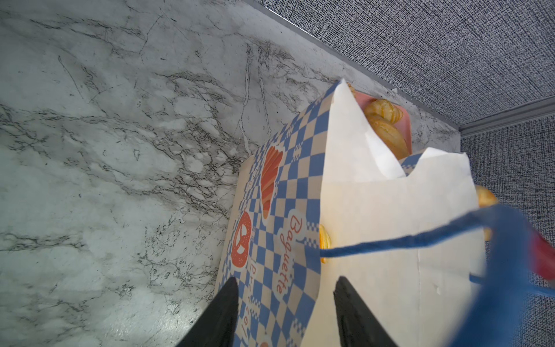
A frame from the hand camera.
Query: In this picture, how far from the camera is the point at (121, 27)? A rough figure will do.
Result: 30 centimetres
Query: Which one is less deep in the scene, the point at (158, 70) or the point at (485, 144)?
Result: The point at (158, 70)
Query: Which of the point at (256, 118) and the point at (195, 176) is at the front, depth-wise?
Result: The point at (195, 176)
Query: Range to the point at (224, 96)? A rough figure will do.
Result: 35 centimetres
